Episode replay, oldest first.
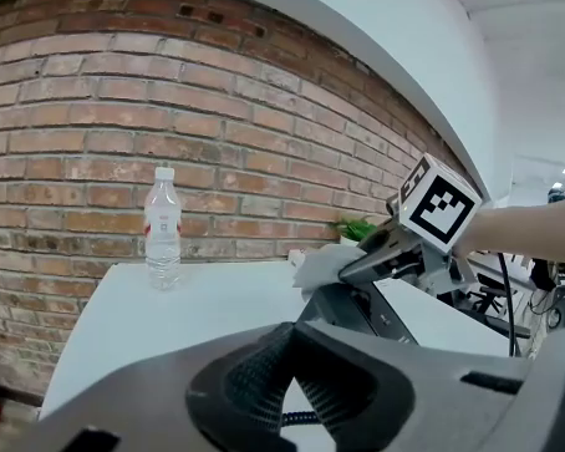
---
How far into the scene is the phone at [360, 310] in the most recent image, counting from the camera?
23.8 centimeters
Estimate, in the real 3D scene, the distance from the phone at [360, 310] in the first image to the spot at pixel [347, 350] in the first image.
20.4 centimeters
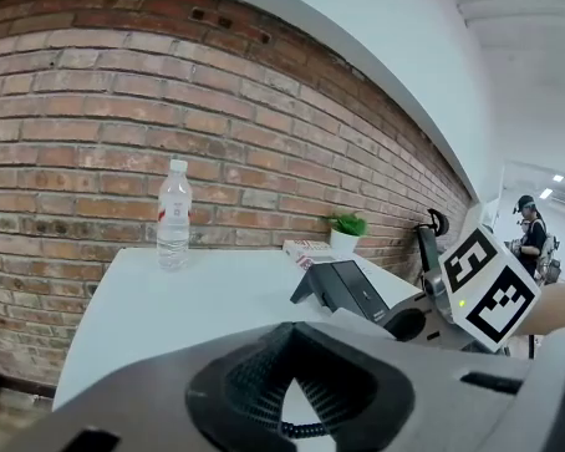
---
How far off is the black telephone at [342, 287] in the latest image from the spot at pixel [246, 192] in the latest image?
36.8 centimeters
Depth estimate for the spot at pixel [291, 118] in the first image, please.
47.5 centimeters
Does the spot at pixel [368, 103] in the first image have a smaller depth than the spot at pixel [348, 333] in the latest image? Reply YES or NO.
NO
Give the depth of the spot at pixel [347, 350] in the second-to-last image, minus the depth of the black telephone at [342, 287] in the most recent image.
-23.0 centimeters
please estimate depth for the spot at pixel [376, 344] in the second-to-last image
6.7 centimeters
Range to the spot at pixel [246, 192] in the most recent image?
52.8 centimeters
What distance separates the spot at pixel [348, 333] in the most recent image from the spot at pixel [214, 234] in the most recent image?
49.2 centimeters
